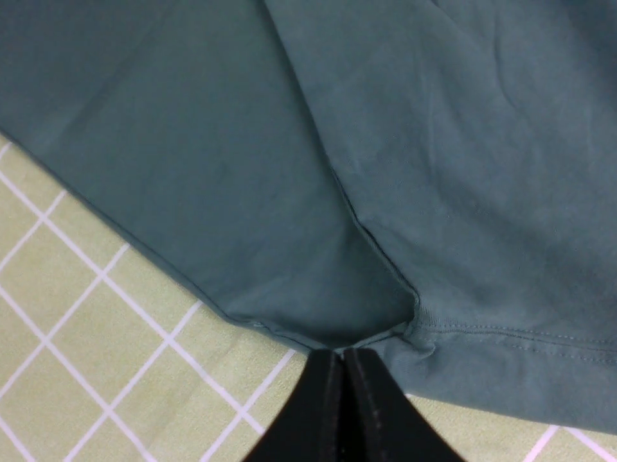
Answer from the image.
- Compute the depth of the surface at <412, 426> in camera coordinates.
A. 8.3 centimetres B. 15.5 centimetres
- A
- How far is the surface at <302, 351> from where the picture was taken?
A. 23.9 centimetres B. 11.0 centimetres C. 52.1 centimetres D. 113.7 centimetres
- A
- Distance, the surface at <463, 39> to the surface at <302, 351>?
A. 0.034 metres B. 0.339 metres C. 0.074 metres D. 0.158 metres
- D
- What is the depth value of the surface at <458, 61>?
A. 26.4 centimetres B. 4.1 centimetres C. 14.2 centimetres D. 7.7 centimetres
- A
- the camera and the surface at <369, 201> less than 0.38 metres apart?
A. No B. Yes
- B
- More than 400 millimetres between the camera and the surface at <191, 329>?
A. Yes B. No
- B
